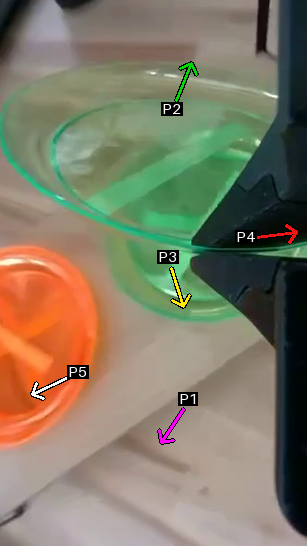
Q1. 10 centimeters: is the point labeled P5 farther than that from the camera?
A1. yes

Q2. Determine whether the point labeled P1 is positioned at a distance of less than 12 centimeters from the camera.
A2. no

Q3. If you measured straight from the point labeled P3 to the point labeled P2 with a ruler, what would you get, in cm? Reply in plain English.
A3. Taking depth into account, the point labeled P3 and the point labeled P2 are 30.2 centimeters apart.

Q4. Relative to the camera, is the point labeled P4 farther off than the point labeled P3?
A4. no

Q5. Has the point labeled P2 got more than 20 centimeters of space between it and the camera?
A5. yes

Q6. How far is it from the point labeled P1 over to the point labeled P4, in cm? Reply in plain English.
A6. The distance from the point labeled P1 to the point labeled P4 is 25.6 centimeters.

